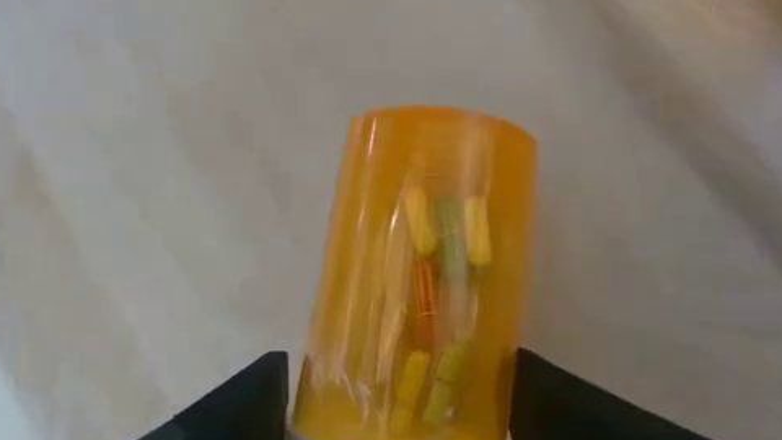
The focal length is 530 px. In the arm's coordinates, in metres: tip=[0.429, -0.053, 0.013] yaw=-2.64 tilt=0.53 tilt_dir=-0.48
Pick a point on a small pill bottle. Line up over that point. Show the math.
Small pill bottle: at (399, 426)
Where the gripper would land: (400, 377)
Error right in the picture ≈ 0.006 m
Error up in the picture ≈ -0.006 m
Picture right, in the arm's axes = (cos(yaw), sin(yaw)) = (cos(-2.64), sin(-2.64)) = (-0.877, -0.481)
Picture up, in the arm's axes = (-sin(yaw), cos(yaw)) = (0.481, -0.877)
Move = error right × picture right + error up × picture up = 0.006 × (-0.877, -0.481) + (-0.006) × (0.481, -0.877) = (-0.008, 0.002) m
Goal = tip + move = (0.429, -0.053) + (-0.008, 0.002) = (0.421, -0.051) m
Length of the move = √((-0.008)² + 0.002²) = 0.008 m
Lined up already (within 0.02 m)? 0.008 < 0.02, so yes
